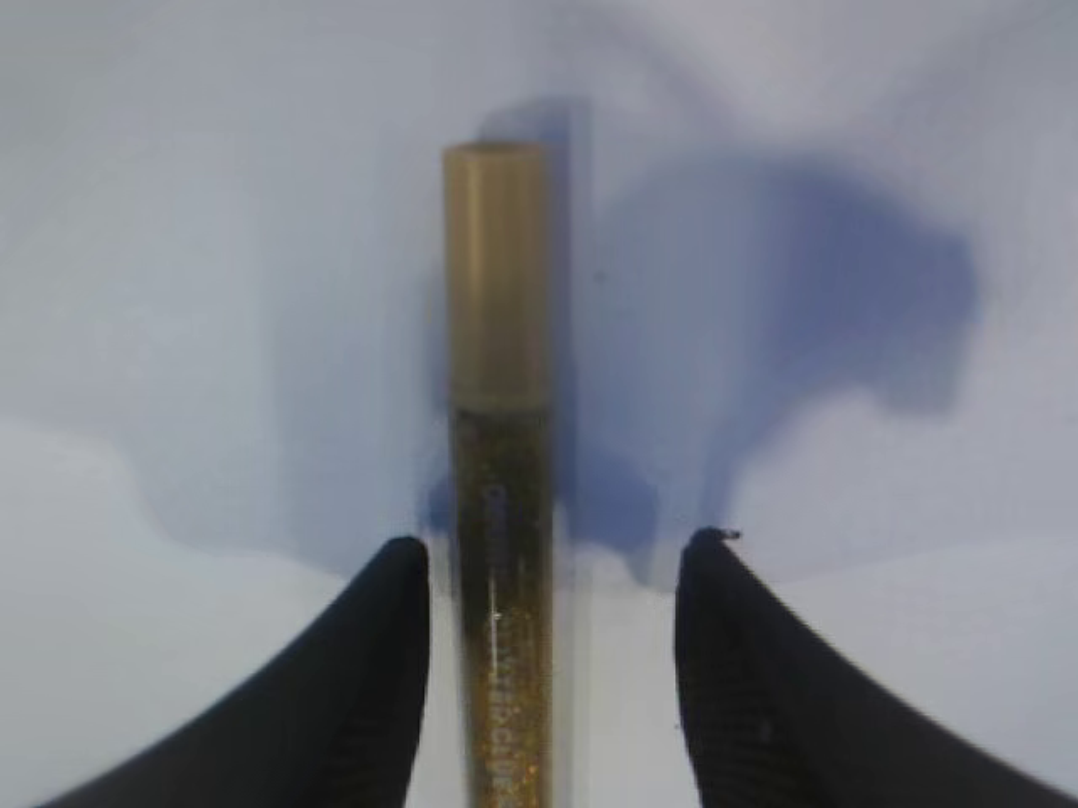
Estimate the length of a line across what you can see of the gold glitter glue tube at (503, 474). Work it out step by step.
Physical span ≈ 1.3 cm
Endpoints: (453, 476), (551, 474)
Span in pixels = √((551 − 453)² + (476 − 474)²) = 98 px
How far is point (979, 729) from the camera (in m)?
0.141
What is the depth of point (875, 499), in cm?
12.3
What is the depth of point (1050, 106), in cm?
10.2
